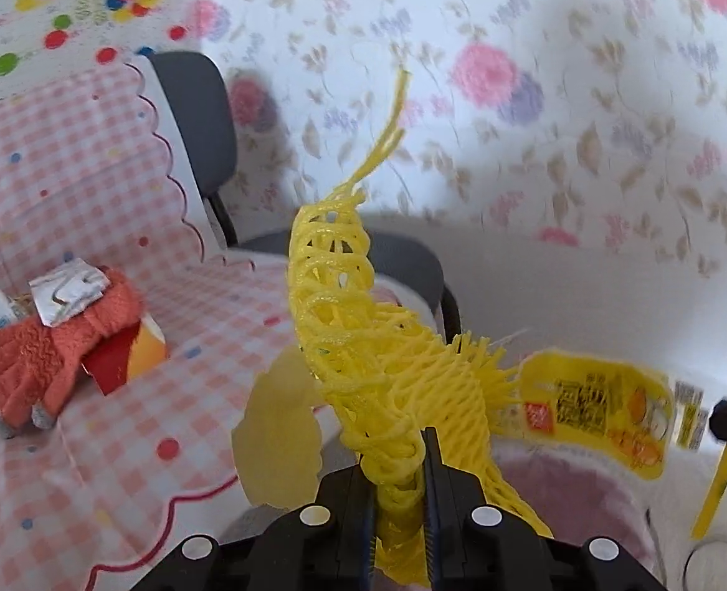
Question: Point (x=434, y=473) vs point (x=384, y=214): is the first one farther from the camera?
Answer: no

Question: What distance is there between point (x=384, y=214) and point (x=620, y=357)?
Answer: 0.532 m

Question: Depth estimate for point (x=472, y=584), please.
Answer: 0.055 m

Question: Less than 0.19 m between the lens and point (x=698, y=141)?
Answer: no

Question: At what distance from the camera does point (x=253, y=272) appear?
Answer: 0.439 m

